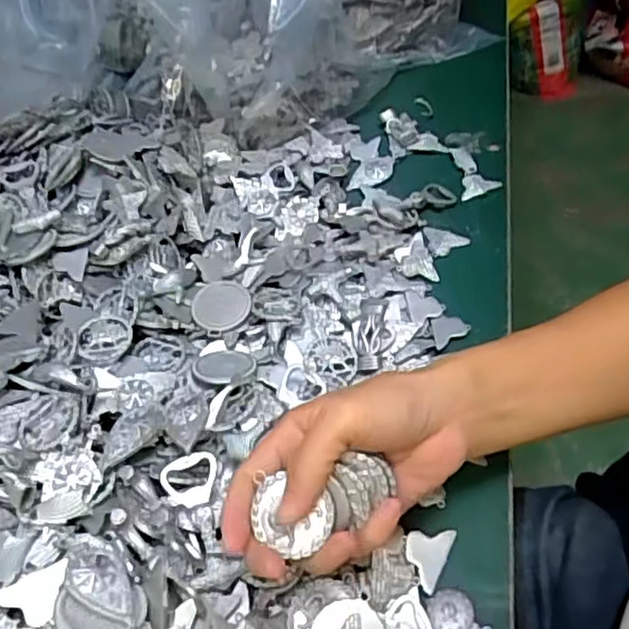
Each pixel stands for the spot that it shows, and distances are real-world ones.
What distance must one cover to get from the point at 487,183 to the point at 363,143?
4.62 inches

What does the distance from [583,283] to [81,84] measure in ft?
3.720

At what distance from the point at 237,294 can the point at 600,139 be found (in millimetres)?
1435

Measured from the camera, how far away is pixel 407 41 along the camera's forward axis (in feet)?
2.073

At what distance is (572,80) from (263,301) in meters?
1.683

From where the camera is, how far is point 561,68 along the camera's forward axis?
5.825 feet

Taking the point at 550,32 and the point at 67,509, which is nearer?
the point at 67,509

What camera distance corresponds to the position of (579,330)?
1.208 feet

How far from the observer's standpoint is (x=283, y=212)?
1.718 feet

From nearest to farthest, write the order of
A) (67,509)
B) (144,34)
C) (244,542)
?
(244,542) → (67,509) → (144,34)

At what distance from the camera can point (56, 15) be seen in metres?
0.683

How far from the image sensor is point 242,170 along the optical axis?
1.788 ft

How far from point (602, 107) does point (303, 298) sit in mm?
1493

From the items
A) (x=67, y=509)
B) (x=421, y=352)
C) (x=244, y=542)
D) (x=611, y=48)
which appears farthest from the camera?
(x=611, y=48)

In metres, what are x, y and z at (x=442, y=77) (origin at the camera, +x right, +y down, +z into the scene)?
(0.131, -0.242, 0.663)

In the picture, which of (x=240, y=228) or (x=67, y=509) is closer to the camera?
(x=67, y=509)

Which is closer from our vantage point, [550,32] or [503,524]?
[503,524]

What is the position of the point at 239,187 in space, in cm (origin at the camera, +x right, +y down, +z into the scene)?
(-6.0, -10.2, 52.6)

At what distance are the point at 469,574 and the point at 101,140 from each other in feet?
1.314

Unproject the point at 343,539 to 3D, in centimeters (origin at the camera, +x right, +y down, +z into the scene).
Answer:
(1.3, 10.1, 30.5)

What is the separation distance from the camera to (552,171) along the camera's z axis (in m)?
1.595

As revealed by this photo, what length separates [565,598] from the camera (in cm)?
43.3

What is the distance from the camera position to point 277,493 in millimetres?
309
